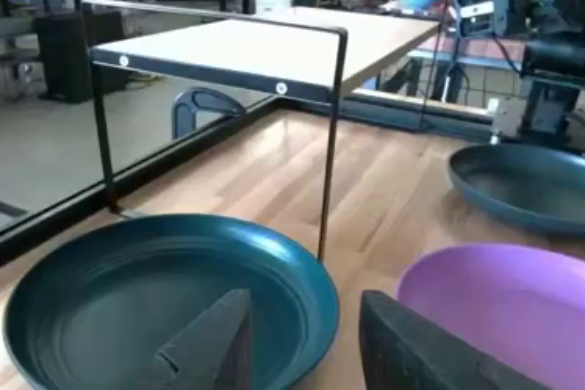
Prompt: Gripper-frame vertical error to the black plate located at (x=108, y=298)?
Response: Down by 10.9 cm

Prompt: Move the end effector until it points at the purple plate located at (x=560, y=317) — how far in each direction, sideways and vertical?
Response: Right by 19.8 cm / down by 12.8 cm

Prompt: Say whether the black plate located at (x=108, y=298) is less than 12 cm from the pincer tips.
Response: No

